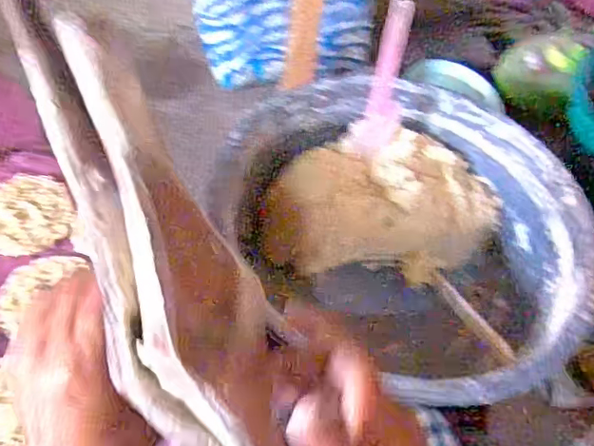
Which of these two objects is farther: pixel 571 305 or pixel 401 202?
pixel 401 202

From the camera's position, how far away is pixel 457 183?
27.83 inches

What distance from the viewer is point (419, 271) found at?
0.72 m

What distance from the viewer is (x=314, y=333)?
721 millimetres

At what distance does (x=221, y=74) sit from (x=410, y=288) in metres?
0.45

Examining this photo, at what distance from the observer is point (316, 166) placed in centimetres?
69.8

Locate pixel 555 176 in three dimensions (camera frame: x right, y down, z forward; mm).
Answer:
(304, -55, 633)

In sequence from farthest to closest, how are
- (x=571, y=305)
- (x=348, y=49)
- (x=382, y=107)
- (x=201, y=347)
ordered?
(x=348, y=49)
(x=382, y=107)
(x=571, y=305)
(x=201, y=347)

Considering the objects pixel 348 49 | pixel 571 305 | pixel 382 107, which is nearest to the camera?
pixel 571 305

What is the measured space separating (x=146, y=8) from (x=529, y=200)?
672 millimetres

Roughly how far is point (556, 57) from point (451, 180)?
0.40 meters

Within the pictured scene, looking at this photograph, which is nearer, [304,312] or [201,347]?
[201,347]

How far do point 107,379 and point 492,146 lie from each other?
58.9 centimetres

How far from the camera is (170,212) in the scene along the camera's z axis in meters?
0.22

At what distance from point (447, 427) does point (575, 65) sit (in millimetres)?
703

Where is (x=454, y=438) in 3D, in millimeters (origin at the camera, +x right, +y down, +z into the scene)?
(132, 180, 467)

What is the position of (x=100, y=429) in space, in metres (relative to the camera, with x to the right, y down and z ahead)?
(-0.081, 0.084, 0.230)

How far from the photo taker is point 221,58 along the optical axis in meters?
0.86

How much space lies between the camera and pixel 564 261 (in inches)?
23.86

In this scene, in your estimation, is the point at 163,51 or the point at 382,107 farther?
the point at 163,51

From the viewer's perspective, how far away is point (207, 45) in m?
0.87

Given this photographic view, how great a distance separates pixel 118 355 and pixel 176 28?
0.83 meters

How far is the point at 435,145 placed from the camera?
0.70 m
